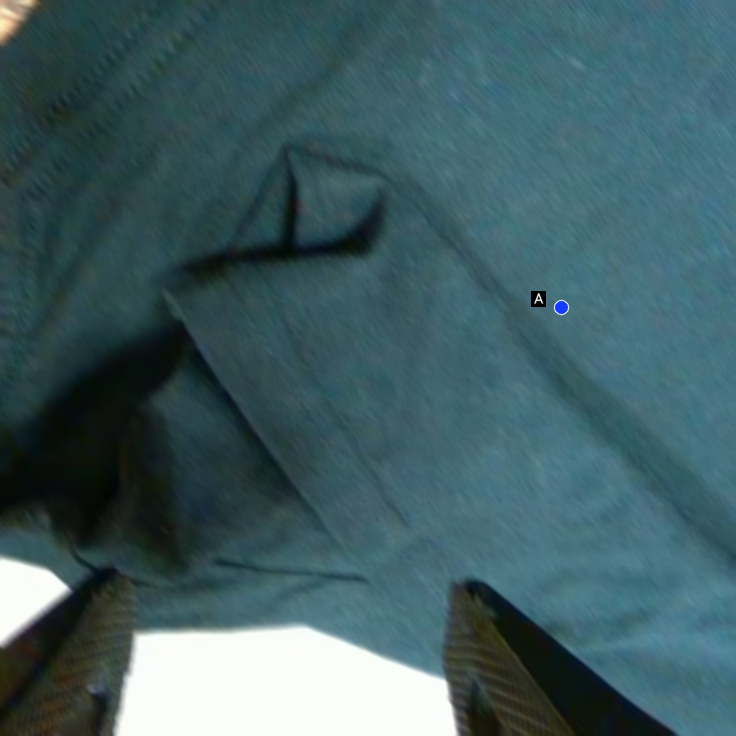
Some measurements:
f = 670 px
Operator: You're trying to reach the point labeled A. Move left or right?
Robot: Right
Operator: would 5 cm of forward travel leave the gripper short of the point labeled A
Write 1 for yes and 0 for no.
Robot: 1
